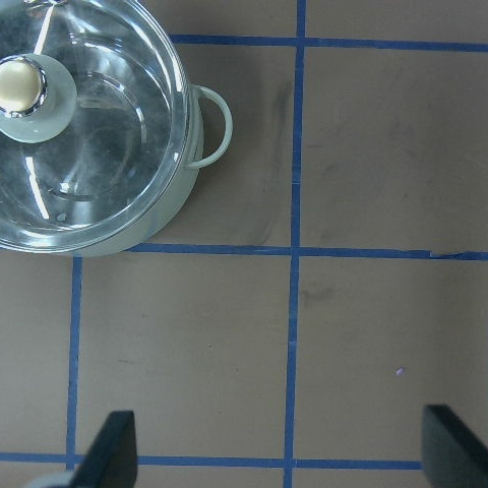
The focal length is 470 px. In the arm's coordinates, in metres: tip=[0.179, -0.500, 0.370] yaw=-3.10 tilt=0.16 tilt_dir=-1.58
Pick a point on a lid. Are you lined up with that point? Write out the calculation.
Lid: pixel (51, 109)
Where the gripper would land: (250, 316)
Offset right in the image: about -0.150 m
Offset up in the image: about 0.173 m
Image right, in the arm's axes = (cos(yaw), sin(yaw)) = (cos(-3.10), sin(-3.10)) = (-0.999, -0.042)
Image up, in the arm's axes = (-sin(yaw), cos(yaw)) = (0.042, -0.999)
Move = offset right * image right + offset up * image up = -0.150 * (-0.999, -0.042) + 0.173 * (0.042, -0.999) = (0.157, -0.167) m
New position = tip + move = (0.179, -0.500) + (0.157, -0.167) = (0.336, -0.667) m
Distance to move = sqrt(0.157^2 + (-0.167)^2) = 0.229 m
Lined up (within 0.02 m)? 0.229 >= 0.02, so no
